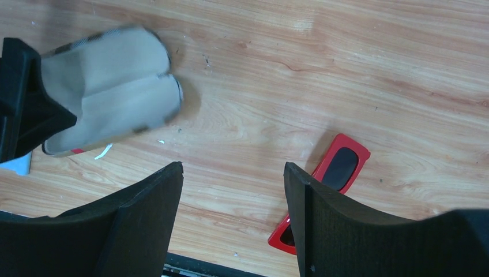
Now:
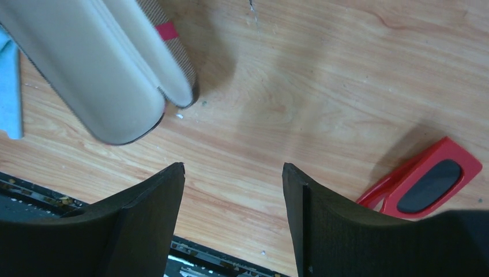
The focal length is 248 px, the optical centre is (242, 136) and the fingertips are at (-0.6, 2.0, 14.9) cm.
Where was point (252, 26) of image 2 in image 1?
[209, 76]
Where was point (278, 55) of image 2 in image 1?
[228, 92]
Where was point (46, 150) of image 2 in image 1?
[48, 183]
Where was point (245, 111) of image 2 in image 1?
[210, 133]
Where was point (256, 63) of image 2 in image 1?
[214, 98]
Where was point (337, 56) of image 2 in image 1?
[265, 90]
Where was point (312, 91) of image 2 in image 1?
[253, 114]
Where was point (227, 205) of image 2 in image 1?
[202, 212]
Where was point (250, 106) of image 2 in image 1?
[213, 129]
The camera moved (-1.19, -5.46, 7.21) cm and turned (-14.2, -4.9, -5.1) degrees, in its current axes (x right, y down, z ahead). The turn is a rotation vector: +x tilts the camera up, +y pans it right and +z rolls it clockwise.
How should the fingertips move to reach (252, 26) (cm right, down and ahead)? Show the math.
Same point in image 1: (209, 76)
Lens distortion: small
Without the rotation = (209, 76) rotated by (14.2, 4.9, 5.1) degrees = (237, 4)
Parallax in y = 4 − 26 = -22 px
Pixels from centre = 4 − 136 = -132 px
Depth = (focal length × move down − pixels from centre × move ahead) / parallax = (248 × (-5.46) − (-132) × 7.21) / (-22) = (-1354.08 − (-951.72)) / (-22) = -402.36 / (-22) = 18.3 cm
Right of the camera = (x − centre x) × depth / focal length = (252 − 242) × 18.3 / 248 = 0.7 cm
Down from the camera = (y − centre y) × depth / focal length = (26 − 136) × 18.3 / 248 = -8.1 cm
From the fingertips = (right, down, depth) − fingertips = (0.7, -8.1, 18.3) − (-0.6, 2.0, 14.9) = (1.3, -10.1, 3.4) cm
If I closed now, would that point be between the fingertips? no
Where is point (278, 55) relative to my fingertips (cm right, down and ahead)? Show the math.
Same point in image 1: (228, 92)
Lens distortion: small
Without the rotation = (228, 92) rotated by (14.2, 4.9, 5.1) degrees = (256, 24)
Parallax in y = 24 − 55 = -31 px
Pixels from centre = 24 − 136 = -112 px
Depth = (focal length × move down − pixels from centre × move ahead) / parallax = (248 × (-5.46) − (-112) × 7.21) / (-31) = (-1354.08 − (-807.52)) / (-31) = -546.56 / (-31) = 17.6 cm
Right of the camera = (x − centre x) × depth / focal length = (278 − 242) × 17.6 / 248 = 2.6 cm
Down from the camera = (y − centre y) × depth / focal length = (55 − 136) × 17.6 / 248 = -5.7 cm
From the fingertips = (right, down, depth) − fingertips = (2.6, -5.7, 17.6) − (-0.6, 2.0, 14.9) = (3.2, -7.7, 2.7) cm
If I closed now, would that point be between the fingertips? no
